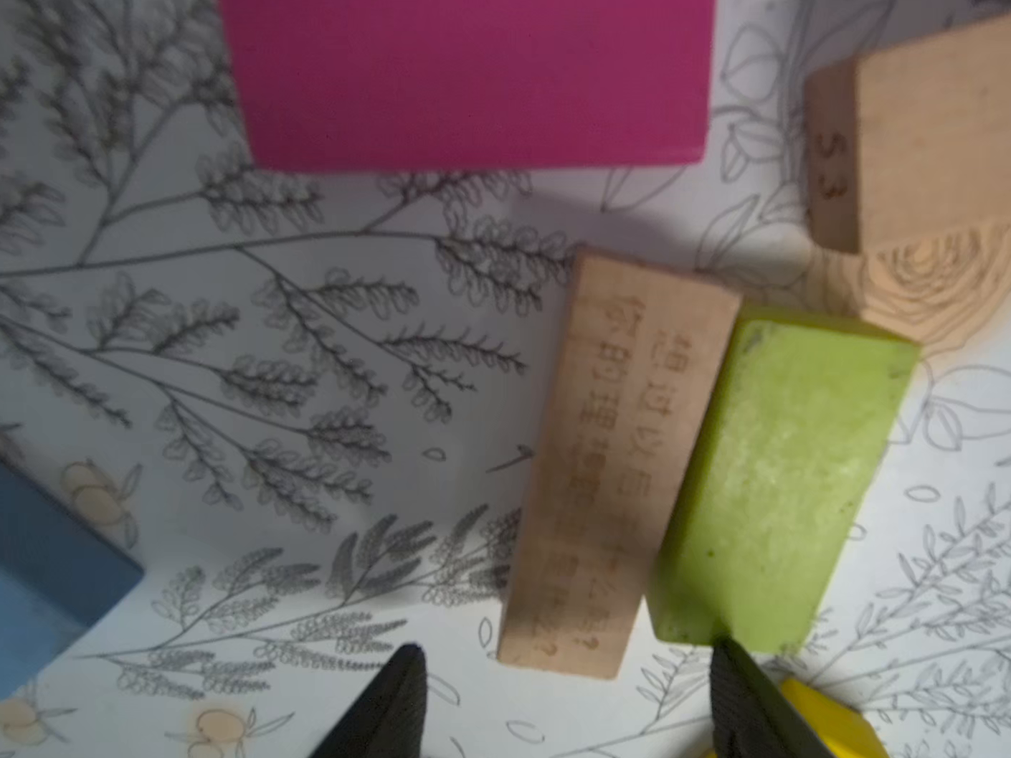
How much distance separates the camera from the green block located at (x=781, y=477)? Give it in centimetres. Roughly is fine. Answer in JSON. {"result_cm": 8}
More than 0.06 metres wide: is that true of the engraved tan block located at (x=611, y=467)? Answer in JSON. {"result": false}
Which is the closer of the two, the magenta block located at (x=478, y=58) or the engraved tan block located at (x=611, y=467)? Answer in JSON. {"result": "magenta block"}
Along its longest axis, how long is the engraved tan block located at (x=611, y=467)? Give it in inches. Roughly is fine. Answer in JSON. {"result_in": 3}
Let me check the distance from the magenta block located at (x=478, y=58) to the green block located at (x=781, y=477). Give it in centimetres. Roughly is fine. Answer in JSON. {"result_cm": 7}
